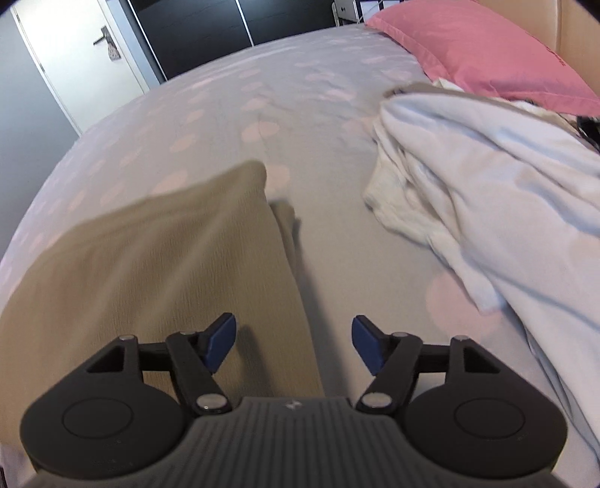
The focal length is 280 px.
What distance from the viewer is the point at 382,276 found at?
0.790ft

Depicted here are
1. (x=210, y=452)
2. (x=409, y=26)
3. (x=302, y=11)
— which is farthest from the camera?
(x=302, y=11)

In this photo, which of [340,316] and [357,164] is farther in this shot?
[357,164]

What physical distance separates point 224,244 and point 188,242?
0.04 metres

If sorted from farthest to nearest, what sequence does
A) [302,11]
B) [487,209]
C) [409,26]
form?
[302,11] > [409,26] > [487,209]

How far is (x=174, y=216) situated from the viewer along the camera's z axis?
23.9cm

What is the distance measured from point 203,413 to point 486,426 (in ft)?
0.21

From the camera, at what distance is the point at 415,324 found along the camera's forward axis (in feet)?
0.68

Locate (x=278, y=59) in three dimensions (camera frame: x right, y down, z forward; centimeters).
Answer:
(-6.5, -63.7, 76.6)

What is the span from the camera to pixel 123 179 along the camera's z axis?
508 mm

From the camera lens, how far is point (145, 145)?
0.58 metres

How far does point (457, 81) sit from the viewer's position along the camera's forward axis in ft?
1.33

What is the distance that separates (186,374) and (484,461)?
0.07 meters

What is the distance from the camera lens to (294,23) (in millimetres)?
1607

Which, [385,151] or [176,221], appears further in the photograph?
[385,151]

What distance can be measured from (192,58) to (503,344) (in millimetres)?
2462

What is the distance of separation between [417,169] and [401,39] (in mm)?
713

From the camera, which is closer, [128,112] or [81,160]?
[81,160]

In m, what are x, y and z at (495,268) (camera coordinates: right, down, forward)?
(0.149, 0.010, 0.175)

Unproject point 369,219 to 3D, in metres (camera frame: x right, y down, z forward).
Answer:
(0.073, -0.035, 0.283)

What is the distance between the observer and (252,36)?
1.67 metres

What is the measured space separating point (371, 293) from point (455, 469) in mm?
203

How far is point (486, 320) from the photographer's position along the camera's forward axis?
0.624ft
